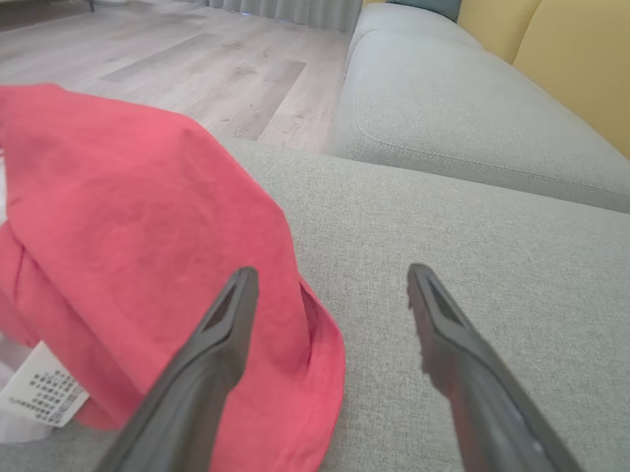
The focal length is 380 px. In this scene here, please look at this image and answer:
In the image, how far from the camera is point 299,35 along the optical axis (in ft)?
9.49

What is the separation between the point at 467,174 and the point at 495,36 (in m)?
1.42

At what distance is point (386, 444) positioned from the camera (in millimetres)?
173

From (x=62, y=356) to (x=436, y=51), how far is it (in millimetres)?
1189

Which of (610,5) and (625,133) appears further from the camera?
(610,5)

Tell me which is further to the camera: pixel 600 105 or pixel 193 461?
pixel 600 105

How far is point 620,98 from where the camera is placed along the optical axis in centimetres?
78.9

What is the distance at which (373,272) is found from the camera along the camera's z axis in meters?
0.26

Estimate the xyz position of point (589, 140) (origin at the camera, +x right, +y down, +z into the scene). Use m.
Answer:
(0.513, -0.179, 0.675)

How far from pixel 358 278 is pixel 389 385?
0.257 ft

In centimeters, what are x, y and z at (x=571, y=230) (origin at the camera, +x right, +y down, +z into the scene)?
(24.5, -0.5, 34.7)

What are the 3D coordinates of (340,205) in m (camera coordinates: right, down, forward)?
(0.023, -0.027, 0.331)

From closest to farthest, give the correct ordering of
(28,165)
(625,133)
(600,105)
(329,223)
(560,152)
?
(28,165)
(329,223)
(560,152)
(625,133)
(600,105)

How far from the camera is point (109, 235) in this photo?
146 millimetres

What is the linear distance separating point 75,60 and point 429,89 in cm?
165.5

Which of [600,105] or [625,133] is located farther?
[600,105]

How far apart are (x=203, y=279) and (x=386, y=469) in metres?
0.12

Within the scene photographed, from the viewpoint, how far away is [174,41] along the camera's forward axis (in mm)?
2194

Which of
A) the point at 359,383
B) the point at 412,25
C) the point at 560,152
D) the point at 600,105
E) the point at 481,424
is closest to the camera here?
the point at 481,424

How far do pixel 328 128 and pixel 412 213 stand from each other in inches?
47.97

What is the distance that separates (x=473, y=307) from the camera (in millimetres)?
244

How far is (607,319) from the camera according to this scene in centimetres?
24.8

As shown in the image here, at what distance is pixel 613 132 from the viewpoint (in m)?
0.79
